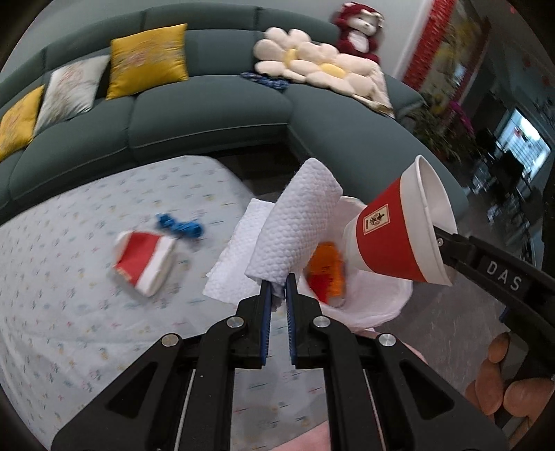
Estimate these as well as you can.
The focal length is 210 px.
### In this picture, how far from the camera is the spot at <259, 66> (inches)? Roughly is fine.
39 inches.

### Please compute the straight-line distance between the spot at <295, 296> and the spot at <153, 201>. Use inches. Roughly is fine.
I'd say 14 inches.

### Which one is deeper in the image, the spot at <256, 204> or the spot at <151, 139>?
Probably the spot at <151, 139>.

### how far away is the spot at <198, 123> from the camera in this shot
Use inches. Roughly is fine.
Close to 27 inches.

### Length of the straight line joining the spot at <132, 77> and the spot at <198, 123> (inches)? Roughly is fine.
Looks like 21 inches.

### From this vantage point, how far off is the spot at <132, 77> (inches)? Roughly is fine.
Roughly 26 inches.

### Which is at less depth: the spot at <153, 201> or the spot at <295, 296>?
The closer one is the spot at <295, 296>.

### Work out how far the spot at <151, 139> is from the spot at <256, 204>. Use inches. Roughly is fine.
Somewhere around 28 inches.

